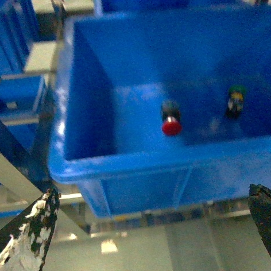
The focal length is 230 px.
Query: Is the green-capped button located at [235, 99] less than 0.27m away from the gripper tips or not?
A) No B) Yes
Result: A
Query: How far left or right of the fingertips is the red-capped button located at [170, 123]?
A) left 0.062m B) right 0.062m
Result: B
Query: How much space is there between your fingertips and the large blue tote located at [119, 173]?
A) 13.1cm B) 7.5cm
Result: A
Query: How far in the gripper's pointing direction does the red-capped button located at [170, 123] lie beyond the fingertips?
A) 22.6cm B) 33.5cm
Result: B
